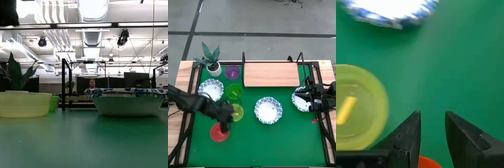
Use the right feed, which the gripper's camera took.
Relative to the gripper, the yellow bowl located at <336, 108> is on the left.
The approach-axis offset between the TCP and the yellow bowl located at <336, 108> is 124 mm.
Compared with the fingertips, the patterned bowl located at <389, 11> sits off to the side by 57 mm to the left.
Per the wrist feed, pointing the jaws at the patterned bowl located at <389, 11> needs a move up.
